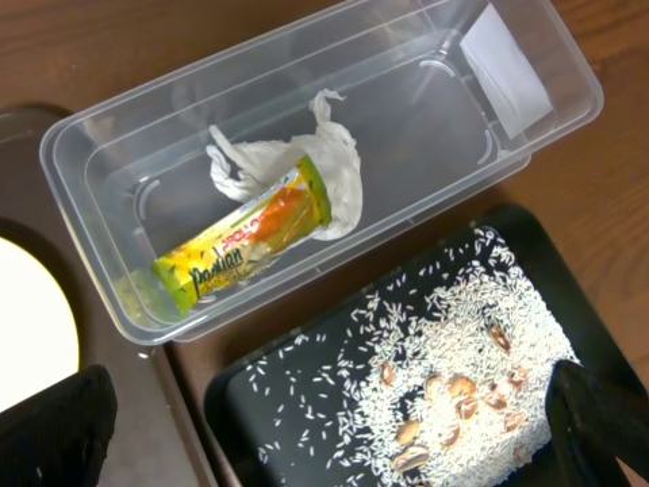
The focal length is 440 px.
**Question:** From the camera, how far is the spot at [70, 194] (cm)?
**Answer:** Estimated at 23.1 centimetres.

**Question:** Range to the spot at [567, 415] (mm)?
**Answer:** Its depth is about 88 millimetres.

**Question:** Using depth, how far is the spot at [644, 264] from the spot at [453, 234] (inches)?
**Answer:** Approximately 6.7 inches.

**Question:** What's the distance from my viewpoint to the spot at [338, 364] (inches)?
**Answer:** The spot at [338, 364] sits about 12.9 inches away.

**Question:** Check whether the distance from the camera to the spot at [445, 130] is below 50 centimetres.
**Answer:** yes

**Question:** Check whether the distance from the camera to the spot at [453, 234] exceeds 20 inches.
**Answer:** no

